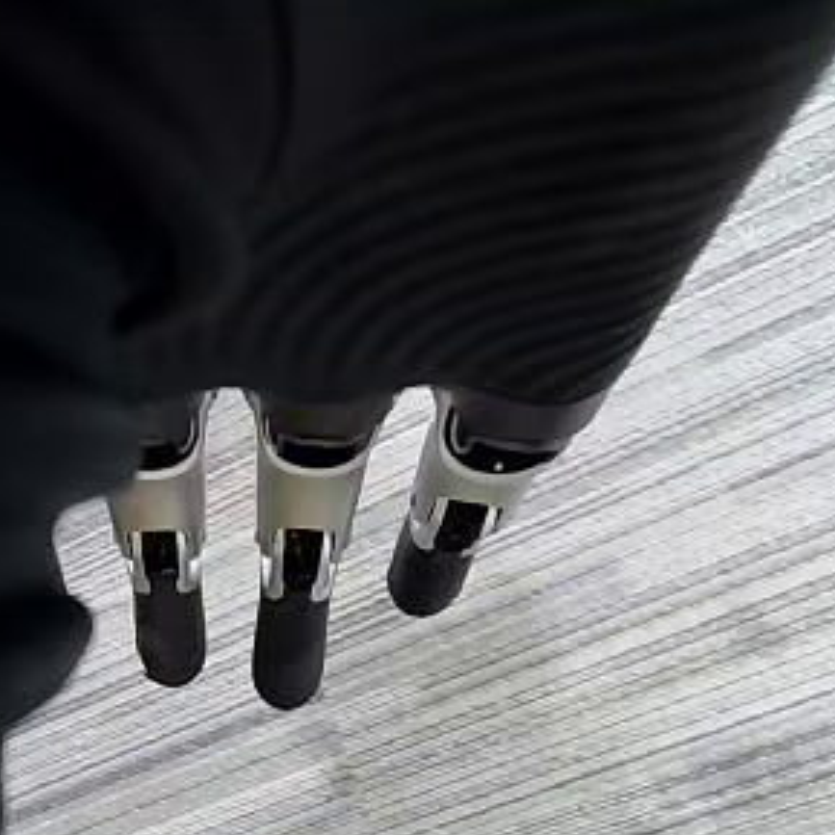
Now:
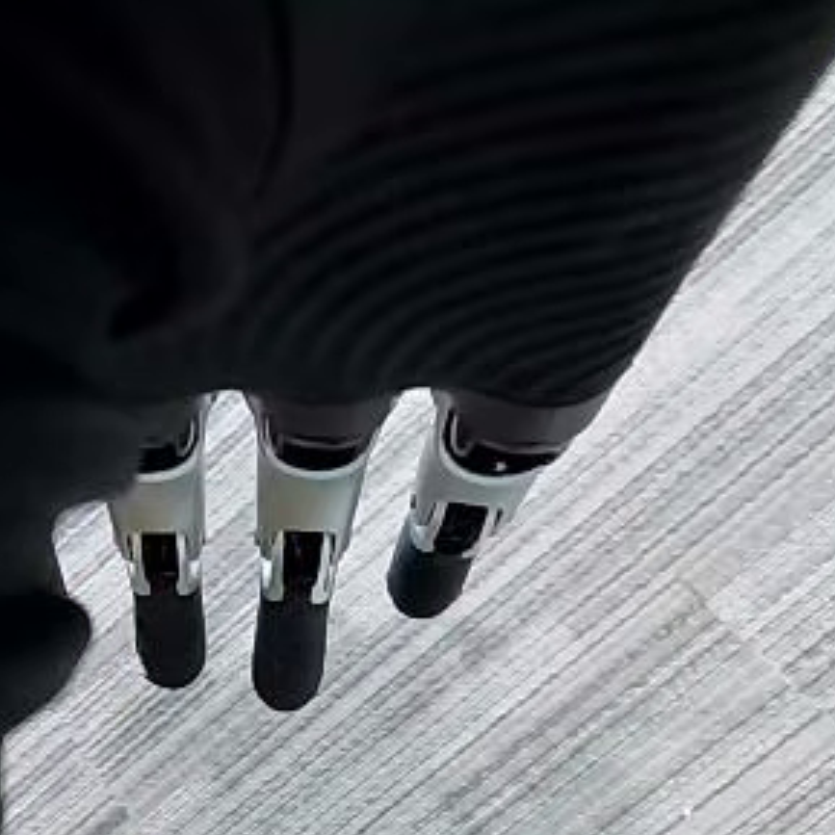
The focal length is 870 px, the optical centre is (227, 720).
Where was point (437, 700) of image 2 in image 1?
[685, 681]
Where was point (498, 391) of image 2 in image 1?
on the gripper
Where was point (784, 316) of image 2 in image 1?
out of view
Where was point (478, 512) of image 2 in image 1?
on the gripper
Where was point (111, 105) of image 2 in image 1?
on the gripper
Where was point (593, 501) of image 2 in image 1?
out of view
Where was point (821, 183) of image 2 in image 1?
out of view
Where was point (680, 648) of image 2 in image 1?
out of view
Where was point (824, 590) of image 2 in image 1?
out of view
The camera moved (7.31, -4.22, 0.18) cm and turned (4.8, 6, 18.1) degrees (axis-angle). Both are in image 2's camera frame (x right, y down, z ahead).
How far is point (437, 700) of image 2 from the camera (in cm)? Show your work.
Same point in image 1: (685, 681)
Lens distortion: small
Without the rotation = (685, 681) rotated by (-4.8, -6, -18.1) degrees = (552, 634)
Disparity in x = 552 - 437 = 115 px
Pixels from centre = 552 - 227 = 325 px
Depth = (focal length * move right - pixels from centre * move ahead) / disparity = (870 * 7.31 - 325 * 0.18) / 115 = (6359.7 - 58.5) / 115 = 6301.2 / 115 = 54.8 cm
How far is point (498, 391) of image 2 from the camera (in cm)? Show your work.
Same point in image 1: it moves with the camera, so can't triangulate
Depth ≈ 9.3 cm
